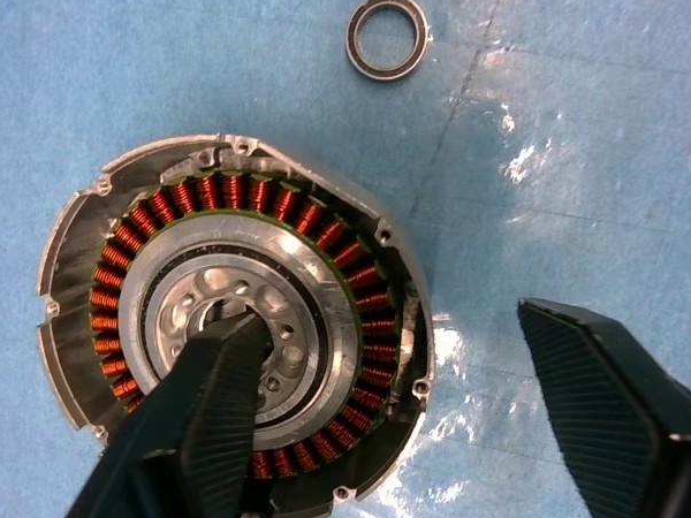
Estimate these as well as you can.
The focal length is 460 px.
**Question:** Report the depth value at the motor housing near (325, 242). Report lengths in m. Answer in JSON.
**Answer:** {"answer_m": 0.098}

**Question:** The spot at pixel (16, 169) vs the spot at pixel (479, 23): is the first one nearer the camera? Answer in JSON.
**Answer:** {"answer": false}

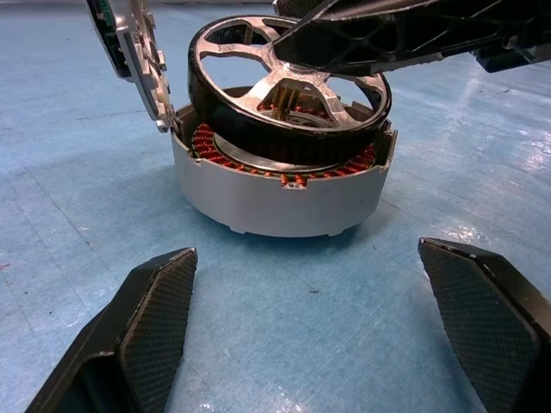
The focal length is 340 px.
**Question:** Report the depth value at the grey motor housing near (275, 202). Report lengths in m. Answer in JSON.
**Answer:** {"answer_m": 0.108}

**Question:** The spoked rotor near (257, 129) vs the spot at pixel (520, 186): is the first one nearer the camera? Answer in JSON.
**Answer:** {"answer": true}

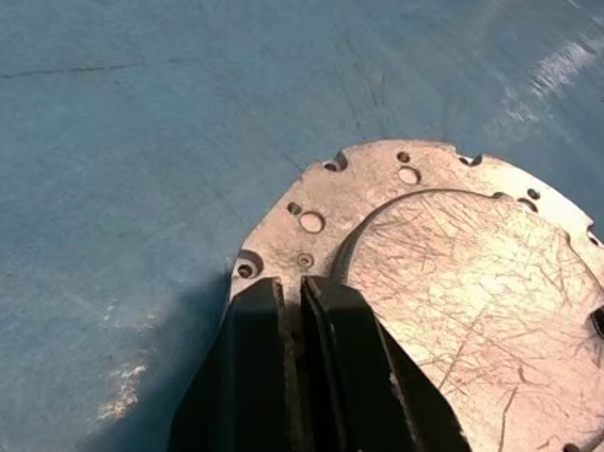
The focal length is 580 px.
**Question:** Report the depth value at the spot at pixel (131, 381). Report lengths in m. Answer in JSON.
**Answer:** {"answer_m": 0.124}

**Question:** The spot at pixel (553, 162) vs the spot at pixel (288, 300): is the first one nearer the camera? Answer in JSON.
**Answer:** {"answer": false}

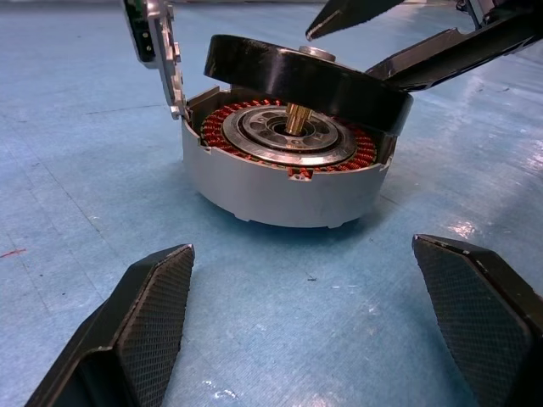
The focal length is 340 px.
**Question:** Report the depth value at the grey motor housing near (280, 192). Report lengths in m. Answer in JSON.
**Answer:** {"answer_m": 0.112}

**Question:** The spot at pixel (372, 91) vs the spot at pixel (103, 112): is the first one nearer the camera? Answer in JSON.
**Answer:** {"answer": true}

